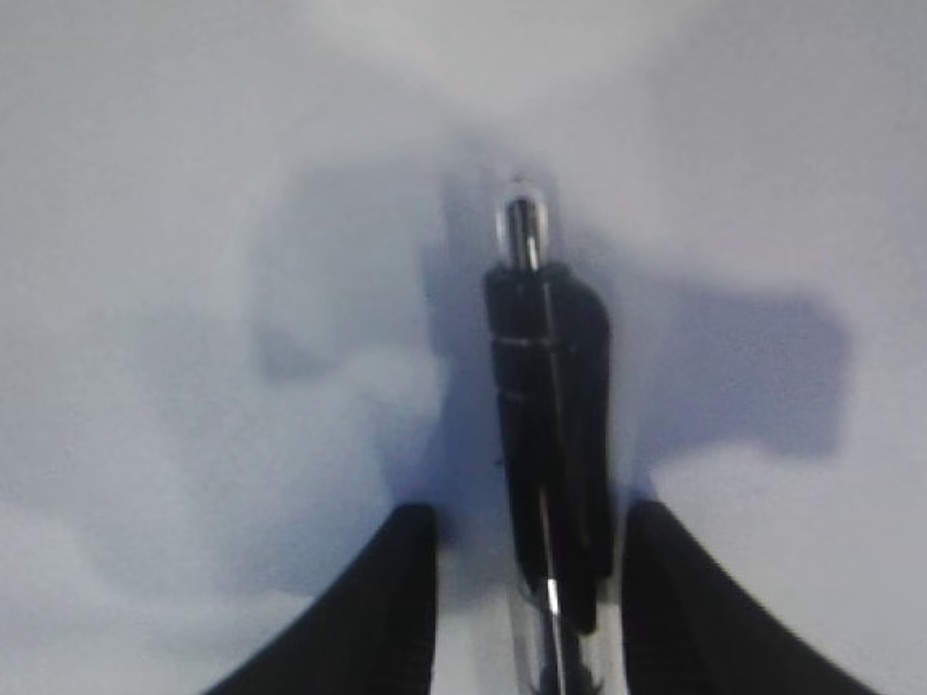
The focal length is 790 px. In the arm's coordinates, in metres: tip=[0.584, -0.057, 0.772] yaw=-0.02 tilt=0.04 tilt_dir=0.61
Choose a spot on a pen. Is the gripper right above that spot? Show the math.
Pen: pixel (548, 321)
Going straight down, the gripper lands at: (530, 559)
Gap right in the picture ≈ 0.001 m
Gap up in the picture ≈ 0.040 m
Picture right, in the arm's axes = (cos(yaw), sin(yaw)) = (cos(-0.02), sin(-0.02)) = (1.000, -0.020)
Picture up, in the arm's axes = (-sin(yaw), cos(yaw)) = (0.020, 1.000)
Move = gap right × picture right + gap up × picture up = 0.001 × (1.000, -0.020) + 0.040 × (0.020, 1.000) = (0.002, 0.040) m
Target = tip + move = (0.584, -0.057) + (0.002, 0.040) = (0.586, -0.017) m
Distance to move = √(0.002² + 0.040²) = 0.040 m
Lined up (within 0.02 m)? 0.040 ≥ 0.02, so no
